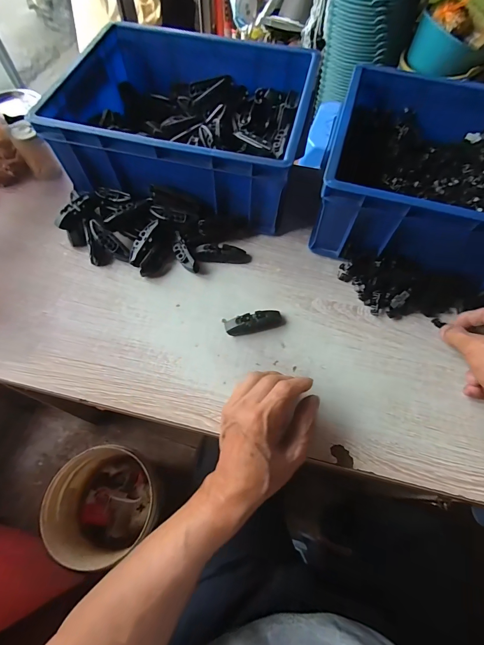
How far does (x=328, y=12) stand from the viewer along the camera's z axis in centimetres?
119.5

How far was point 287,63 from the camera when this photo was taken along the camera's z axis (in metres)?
0.491

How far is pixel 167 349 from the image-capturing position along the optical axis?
0.407 metres

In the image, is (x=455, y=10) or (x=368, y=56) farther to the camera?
(x=368, y=56)

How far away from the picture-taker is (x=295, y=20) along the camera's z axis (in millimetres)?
1262

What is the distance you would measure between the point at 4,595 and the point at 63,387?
37.91 inches

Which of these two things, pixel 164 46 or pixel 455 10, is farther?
pixel 455 10

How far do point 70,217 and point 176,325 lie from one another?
220 millimetres

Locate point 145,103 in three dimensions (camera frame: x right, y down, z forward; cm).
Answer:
(-17.3, -39.6, 58.6)

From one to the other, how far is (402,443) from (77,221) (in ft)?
1.661

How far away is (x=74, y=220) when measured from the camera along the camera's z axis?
0.460 meters

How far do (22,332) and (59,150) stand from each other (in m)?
0.259

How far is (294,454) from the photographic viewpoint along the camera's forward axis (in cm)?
30.3

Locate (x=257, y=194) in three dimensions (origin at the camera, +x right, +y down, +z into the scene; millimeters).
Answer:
(20, -169, 430)

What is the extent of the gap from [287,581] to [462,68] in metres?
1.529

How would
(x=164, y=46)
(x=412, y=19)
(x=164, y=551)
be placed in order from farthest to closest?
(x=412, y=19), (x=164, y=46), (x=164, y=551)

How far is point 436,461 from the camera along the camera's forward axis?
1.159 feet

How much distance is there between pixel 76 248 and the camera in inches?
18.61

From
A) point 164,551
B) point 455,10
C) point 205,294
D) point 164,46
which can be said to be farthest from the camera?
point 455,10

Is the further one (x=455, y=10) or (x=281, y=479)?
(x=455, y=10)

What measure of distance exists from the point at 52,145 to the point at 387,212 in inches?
17.75

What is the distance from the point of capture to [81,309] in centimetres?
42.6

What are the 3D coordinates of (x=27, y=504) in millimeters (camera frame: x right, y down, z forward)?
(-650, 551, 984)
